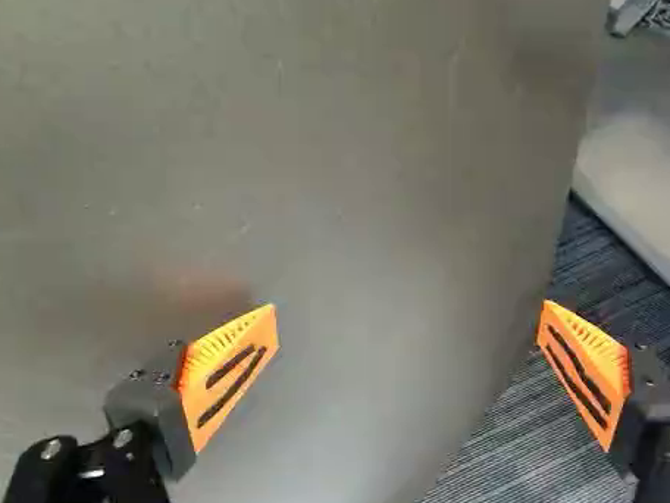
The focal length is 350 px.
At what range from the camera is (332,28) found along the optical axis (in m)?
0.142

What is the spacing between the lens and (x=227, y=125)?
14.1 cm

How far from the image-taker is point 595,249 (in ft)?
3.155

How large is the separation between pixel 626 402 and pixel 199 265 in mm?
171

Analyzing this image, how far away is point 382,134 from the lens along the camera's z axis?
0.616 ft

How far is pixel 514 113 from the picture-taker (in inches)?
10.09

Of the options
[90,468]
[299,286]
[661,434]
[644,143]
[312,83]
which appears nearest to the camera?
[661,434]

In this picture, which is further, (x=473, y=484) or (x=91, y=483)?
(x=473, y=484)

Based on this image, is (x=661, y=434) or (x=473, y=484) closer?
(x=661, y=434)

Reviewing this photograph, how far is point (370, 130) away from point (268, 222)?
0.071 metres

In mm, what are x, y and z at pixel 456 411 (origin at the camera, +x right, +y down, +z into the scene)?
(221, 292, 628)

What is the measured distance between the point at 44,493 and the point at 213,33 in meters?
0.138

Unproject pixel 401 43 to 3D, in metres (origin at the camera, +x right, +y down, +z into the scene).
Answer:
(0.032, -0.102, 0.164)

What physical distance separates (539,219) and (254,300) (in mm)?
379

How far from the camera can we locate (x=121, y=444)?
11.5 cm

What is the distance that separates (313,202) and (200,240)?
5.5 cm

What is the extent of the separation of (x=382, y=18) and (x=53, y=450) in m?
0.194

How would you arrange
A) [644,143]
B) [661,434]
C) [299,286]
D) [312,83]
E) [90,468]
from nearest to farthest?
[661,434] < [90,468] < [312,83] < [299,286] < [644,143]

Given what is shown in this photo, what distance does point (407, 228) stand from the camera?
247mm

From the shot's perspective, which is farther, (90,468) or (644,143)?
(644,143)

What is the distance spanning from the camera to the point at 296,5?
0.427 ft

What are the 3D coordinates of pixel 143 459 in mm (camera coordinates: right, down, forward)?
(-52, 57, 111)

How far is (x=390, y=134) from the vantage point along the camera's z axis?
19.1 centimetres
